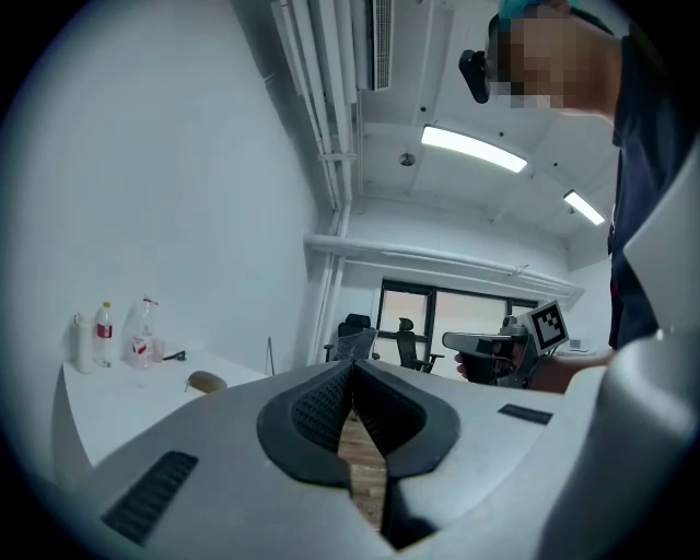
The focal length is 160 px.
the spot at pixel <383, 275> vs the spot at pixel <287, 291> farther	The spot at pixel <383, 275>.
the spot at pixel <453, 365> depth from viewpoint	241 centimetres.
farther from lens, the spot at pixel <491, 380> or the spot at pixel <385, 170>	The spot at pixel <385, 170>.
